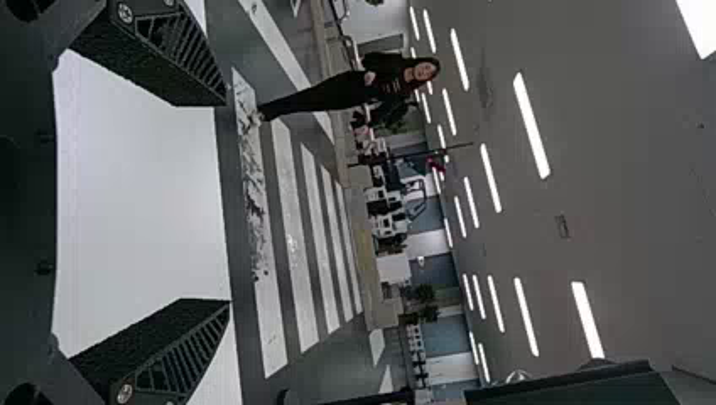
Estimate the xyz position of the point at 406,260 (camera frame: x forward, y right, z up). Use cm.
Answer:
(912.7, 105.2, -148.8)

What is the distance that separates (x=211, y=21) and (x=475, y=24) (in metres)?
4.445

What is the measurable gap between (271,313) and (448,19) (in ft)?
22.678

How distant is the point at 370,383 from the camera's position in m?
5.664

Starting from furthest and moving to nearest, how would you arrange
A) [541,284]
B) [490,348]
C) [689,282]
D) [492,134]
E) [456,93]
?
[490,348] → [456,93] → [492,134] → [541,284] → [689,282]

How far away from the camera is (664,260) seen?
7.999ft

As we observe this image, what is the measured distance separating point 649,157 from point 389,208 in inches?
292.19

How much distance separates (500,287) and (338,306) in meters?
4.299

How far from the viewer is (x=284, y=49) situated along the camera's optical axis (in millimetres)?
4542

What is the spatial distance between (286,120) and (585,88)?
2847 millimetres

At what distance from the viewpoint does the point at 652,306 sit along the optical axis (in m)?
2.656

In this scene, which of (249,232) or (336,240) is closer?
(249,232)

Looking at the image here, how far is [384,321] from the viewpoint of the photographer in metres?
6.421

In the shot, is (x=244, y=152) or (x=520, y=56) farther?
(x=520, y=56)

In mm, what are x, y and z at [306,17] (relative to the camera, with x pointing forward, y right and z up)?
(6520, -1022, 3277)

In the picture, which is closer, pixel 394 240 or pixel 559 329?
pixel 559 329

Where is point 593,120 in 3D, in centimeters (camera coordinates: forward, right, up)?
(296.2, 186.9, 65.4)

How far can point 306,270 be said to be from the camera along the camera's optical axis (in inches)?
143.86

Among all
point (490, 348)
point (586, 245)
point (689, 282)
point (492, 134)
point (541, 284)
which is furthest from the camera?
point (490, 348)

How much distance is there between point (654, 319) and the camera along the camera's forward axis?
2.672 m

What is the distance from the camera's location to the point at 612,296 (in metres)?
3.185

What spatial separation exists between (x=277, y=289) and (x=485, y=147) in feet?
16.253

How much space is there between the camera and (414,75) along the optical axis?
3.170 m
